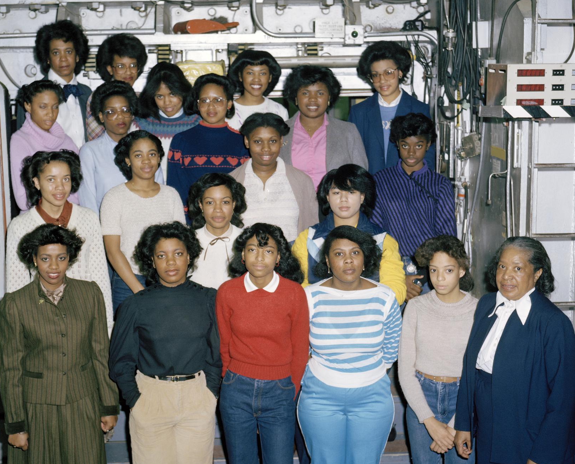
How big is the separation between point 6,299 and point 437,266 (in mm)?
2063

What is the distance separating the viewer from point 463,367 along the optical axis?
3.17 metres

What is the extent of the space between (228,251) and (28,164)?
4.13ft

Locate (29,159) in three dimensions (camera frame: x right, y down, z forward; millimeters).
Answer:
(-1492, -422, 3764)

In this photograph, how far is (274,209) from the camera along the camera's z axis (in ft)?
12.5

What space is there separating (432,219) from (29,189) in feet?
7.59

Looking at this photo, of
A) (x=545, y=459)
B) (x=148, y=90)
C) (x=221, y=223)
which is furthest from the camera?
(x=148, y=90)

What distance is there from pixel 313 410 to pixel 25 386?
1.38 meters

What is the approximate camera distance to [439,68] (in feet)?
15.7

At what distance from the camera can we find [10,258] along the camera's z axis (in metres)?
3.43

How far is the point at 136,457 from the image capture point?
10.4 feet

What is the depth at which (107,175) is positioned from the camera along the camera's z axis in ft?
13.1

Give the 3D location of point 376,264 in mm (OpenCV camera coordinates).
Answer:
(438, 158, 3257)

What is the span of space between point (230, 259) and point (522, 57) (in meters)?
1.96

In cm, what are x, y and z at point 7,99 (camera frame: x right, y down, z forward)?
(-163, -77, 377)

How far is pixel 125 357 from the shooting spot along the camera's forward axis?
3120mm

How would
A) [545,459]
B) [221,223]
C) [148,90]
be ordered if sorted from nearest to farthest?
[545,459], [221,223], [148,90]

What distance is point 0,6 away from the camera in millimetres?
4962

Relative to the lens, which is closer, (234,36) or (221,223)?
(221,223)

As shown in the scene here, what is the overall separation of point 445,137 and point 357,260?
7.11ft

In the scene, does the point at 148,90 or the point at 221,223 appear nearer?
the point at 221,223

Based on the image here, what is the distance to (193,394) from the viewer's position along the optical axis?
3.14 m

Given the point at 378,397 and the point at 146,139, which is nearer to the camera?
the point at 378,397
